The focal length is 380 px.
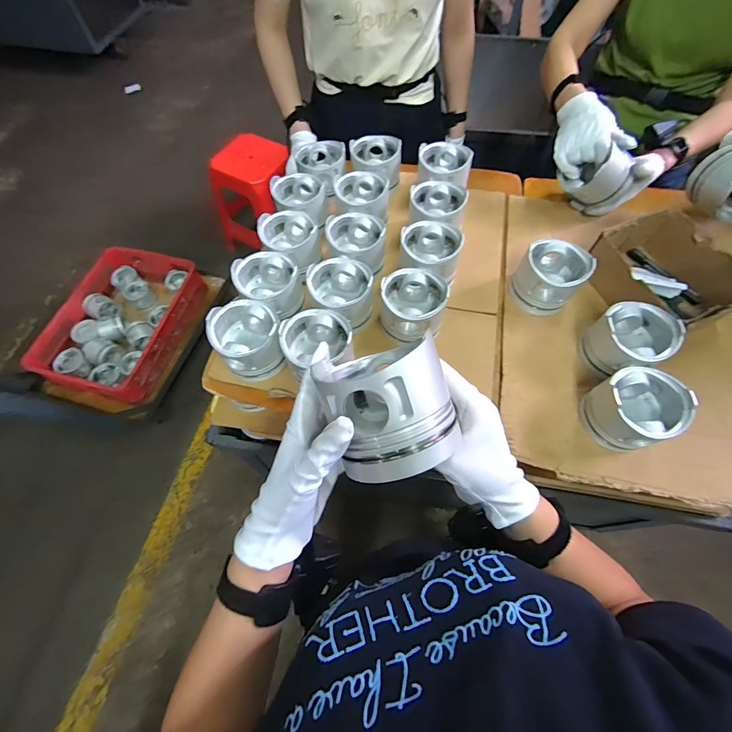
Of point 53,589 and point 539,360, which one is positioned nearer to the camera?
point 539,360

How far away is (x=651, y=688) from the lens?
0.653 feet

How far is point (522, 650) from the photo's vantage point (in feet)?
0.711

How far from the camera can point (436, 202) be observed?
730 millimetres

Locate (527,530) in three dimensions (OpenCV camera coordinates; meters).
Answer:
(0.143, 0.145, 0.332)

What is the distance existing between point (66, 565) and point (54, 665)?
0.312 metres

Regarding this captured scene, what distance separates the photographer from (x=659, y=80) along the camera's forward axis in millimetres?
766

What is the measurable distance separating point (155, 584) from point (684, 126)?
1922 mm

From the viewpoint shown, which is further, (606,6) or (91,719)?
(91,719)

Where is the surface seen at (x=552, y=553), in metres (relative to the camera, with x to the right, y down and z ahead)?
(0.166, 0.167, 0.334)

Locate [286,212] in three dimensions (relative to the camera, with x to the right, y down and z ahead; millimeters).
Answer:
(-144, -277, 680)

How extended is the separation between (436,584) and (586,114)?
798 millimetres

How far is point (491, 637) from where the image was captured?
0.226m

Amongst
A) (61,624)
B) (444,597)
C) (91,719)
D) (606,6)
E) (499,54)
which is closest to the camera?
(444,597)

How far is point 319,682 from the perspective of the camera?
22.7 centimetres

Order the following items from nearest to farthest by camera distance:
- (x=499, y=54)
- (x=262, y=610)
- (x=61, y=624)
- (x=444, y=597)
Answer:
(x=444, y=597)
(x=262, y=610)
(x=61, y=624)
(x=499, y=54)

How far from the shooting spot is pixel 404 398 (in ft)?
0.880

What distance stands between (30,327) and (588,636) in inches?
91.17

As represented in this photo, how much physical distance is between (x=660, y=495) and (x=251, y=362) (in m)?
0.609

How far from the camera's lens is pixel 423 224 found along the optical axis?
65.1cm

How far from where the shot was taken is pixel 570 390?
59.3cm

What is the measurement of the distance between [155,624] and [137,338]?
99.6 cm
